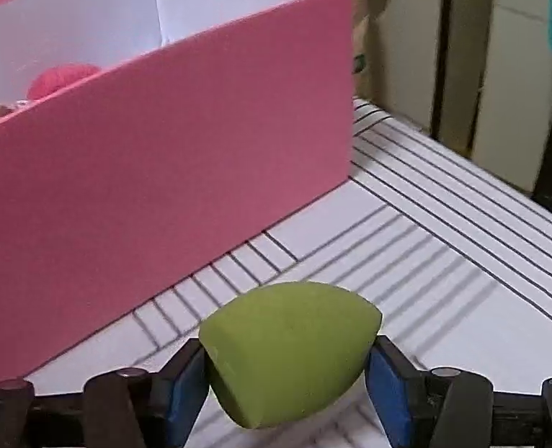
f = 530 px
<question>Estimate the distance from the camera to point (272, 415).</question>
<answer>Approximately 0.126 meters</answer>
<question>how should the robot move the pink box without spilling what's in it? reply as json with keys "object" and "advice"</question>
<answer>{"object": "pink box", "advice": "keep it upright and level, and move it slowly"}</answer>
<question>what is distance of the spot at (287, 354) to the camera</question>
<answer>Approximately 0.127 meters</answer>
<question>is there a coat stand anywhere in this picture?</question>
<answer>no, there isn't one</answer>
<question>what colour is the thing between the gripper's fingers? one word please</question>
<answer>green</answer>
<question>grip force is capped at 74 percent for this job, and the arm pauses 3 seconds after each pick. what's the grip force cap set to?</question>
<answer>74 percent</answer>
